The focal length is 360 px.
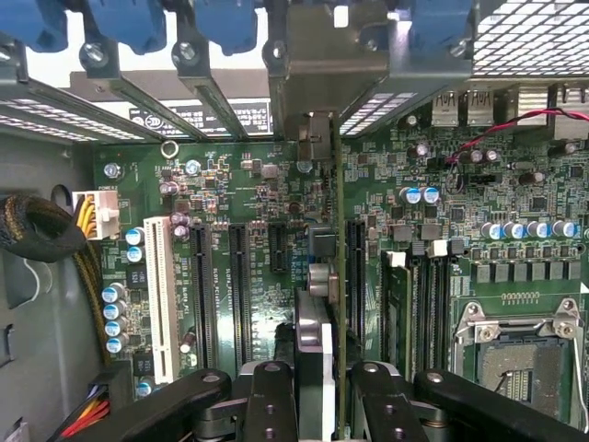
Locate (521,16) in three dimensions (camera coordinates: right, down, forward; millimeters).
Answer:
(62, -57, 98)

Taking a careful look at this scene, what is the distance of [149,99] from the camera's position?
0.342 feet

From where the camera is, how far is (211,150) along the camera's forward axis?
0.19 meters

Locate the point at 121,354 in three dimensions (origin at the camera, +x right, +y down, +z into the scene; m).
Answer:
(-0.094, 0.071, 0.196)

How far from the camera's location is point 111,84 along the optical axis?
0.09 metres

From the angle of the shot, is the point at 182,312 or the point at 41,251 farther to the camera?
the point at 182,312

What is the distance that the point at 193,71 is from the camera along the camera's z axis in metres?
0.08

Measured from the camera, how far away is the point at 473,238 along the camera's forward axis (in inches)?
7.81

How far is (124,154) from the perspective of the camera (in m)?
0.19

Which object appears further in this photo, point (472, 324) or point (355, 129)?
point (472, 324)

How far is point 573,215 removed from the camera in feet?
0.65

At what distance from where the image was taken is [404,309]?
17.1 cm

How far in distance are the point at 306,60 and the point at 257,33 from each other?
0.043ft

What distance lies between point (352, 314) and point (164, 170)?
0.12 m

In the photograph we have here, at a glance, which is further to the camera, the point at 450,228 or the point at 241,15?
the point at 450,228

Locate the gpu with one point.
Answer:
[337, 276]

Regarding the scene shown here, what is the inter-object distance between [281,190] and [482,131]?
4.37 inches

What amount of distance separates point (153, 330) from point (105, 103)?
119 mm
